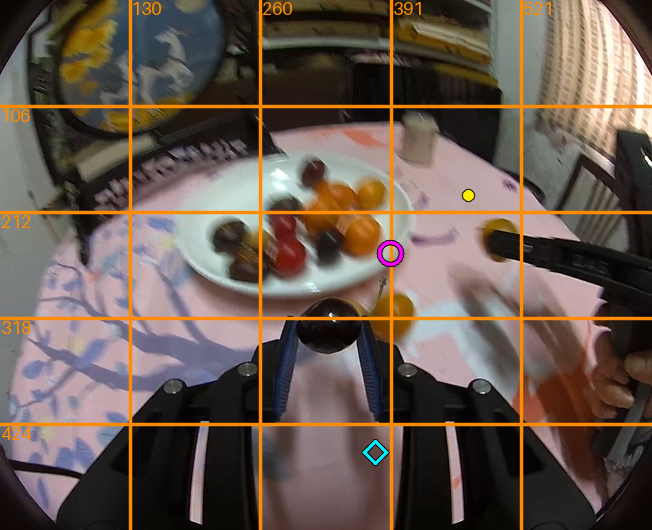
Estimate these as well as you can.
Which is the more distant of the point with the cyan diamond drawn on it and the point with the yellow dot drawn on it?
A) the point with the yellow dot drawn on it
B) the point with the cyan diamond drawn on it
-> A
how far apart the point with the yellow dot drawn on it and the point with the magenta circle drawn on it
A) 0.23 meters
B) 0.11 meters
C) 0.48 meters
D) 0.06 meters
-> A
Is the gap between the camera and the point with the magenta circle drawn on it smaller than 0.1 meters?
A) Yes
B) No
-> B
